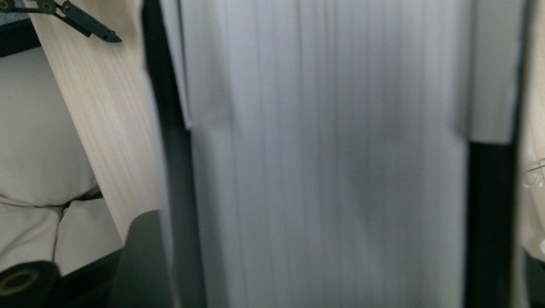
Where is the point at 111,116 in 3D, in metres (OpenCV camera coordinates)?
(-0.139, -0.032, 0.240)

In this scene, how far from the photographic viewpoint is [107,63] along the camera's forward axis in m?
0.236

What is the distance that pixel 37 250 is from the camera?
0.317 m

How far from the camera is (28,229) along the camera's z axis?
12.63 inches

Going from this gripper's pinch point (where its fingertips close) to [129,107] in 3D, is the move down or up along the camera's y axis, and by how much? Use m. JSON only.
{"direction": "up", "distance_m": 0.047}

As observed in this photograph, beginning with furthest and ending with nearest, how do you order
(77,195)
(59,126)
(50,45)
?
(77,195)
(59,126)
(50,45)

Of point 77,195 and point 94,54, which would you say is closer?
point 94,54

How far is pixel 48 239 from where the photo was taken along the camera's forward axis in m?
0.326

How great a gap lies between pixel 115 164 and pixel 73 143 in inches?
4.95

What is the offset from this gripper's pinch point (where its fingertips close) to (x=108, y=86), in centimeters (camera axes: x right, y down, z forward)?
(-14.9, -6.4, 12.5)

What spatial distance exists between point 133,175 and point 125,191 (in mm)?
17

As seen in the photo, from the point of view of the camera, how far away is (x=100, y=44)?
23.5 cm

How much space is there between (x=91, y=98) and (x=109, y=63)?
0.110 feet

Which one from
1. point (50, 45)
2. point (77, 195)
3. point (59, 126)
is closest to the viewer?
point (50, 45)

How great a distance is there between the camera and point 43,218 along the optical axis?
1.096ft

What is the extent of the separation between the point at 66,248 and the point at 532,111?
0.498 m

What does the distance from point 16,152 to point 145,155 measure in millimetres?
181

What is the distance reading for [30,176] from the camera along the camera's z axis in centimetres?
31.6

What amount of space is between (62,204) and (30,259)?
7.3 centimetres

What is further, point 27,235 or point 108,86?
point 27,235

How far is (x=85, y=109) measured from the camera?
0.239 meters

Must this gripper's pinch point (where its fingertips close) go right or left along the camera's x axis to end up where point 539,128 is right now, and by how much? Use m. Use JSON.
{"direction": "right", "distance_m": 0.221}

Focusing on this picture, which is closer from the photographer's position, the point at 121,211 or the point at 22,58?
the point at 121,211

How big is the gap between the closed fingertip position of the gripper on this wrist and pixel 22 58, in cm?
37.2

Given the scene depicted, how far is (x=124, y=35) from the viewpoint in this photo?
234mm

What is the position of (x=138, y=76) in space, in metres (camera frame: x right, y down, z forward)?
(-0.114, -0.066, 0.237)

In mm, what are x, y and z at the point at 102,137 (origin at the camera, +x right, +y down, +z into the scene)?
(-147, -14, 241)
